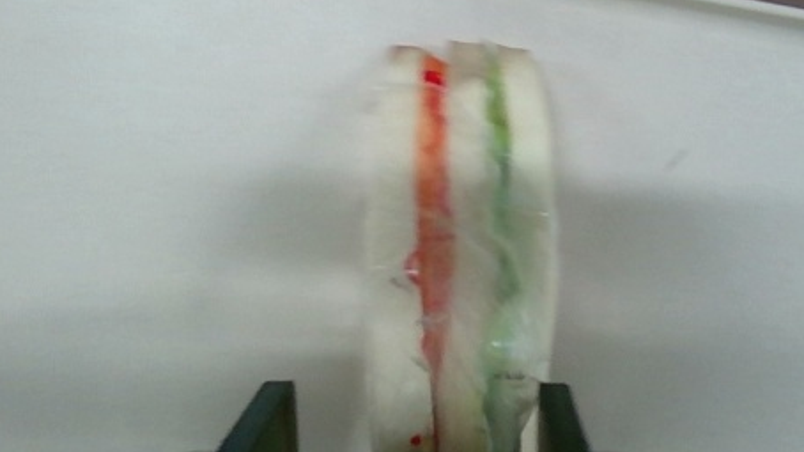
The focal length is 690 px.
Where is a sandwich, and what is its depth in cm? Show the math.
Position in the image: (457, 289)
Edge pixels: (364, 321), (554, 318)
Apparent span = sqrt((554 - 364)^2 + (321 - 318)^2) = 190 px
Actual span ≈ 4.9 cm
Depth = focal length * actual span / apparent span = 690 * 4.9 / 190 = 17.8 cm
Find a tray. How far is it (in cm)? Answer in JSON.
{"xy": [130, 112], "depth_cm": 21.7}
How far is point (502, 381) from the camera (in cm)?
17.1
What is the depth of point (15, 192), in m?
0.216
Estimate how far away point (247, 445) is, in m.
0.126
